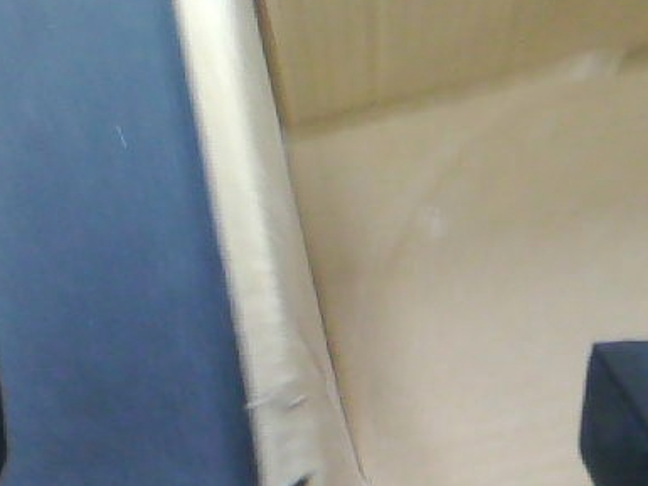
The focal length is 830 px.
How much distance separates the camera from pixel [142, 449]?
37.7 cm, roughly.
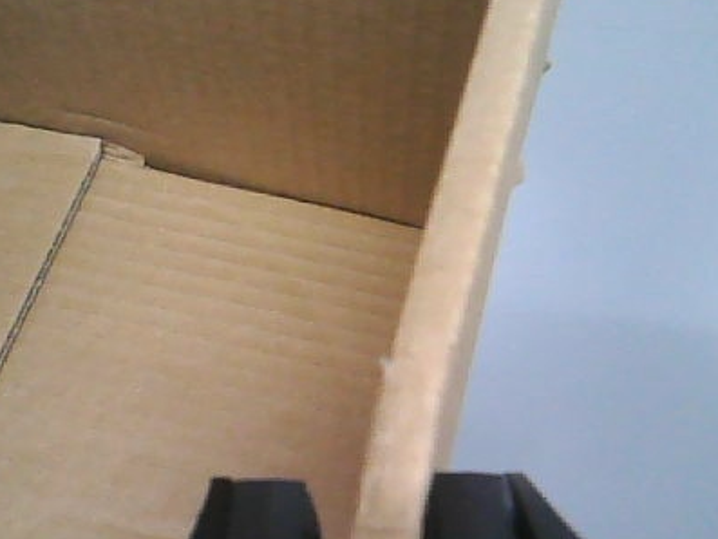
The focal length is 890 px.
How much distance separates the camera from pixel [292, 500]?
10.1 cm, roughly.
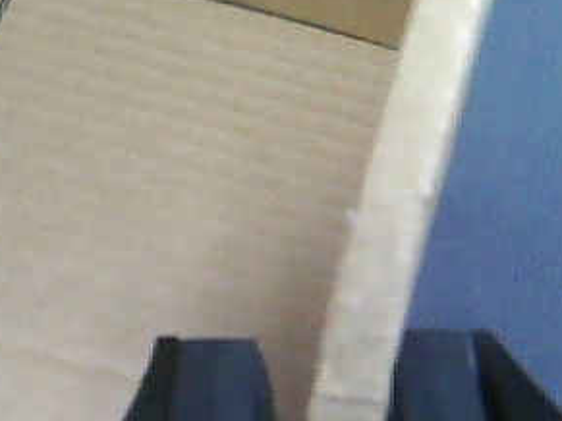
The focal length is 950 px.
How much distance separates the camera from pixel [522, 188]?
50.2 cm, roughly.
